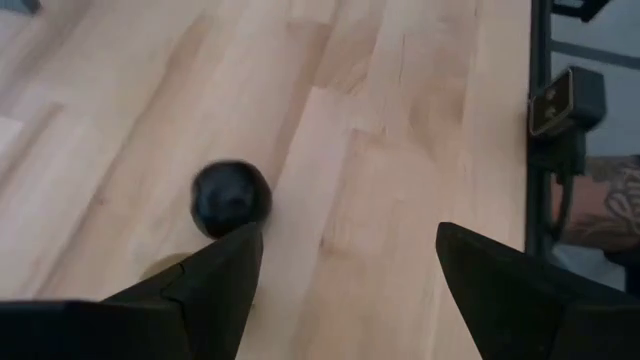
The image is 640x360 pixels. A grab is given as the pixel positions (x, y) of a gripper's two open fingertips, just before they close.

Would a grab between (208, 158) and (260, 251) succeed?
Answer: Yes

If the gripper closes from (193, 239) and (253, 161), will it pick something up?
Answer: Yes

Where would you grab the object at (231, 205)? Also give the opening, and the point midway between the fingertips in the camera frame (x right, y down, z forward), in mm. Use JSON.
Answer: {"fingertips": [[184, 235], [275, 171]], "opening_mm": 79, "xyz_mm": [-66, 14, 236]}

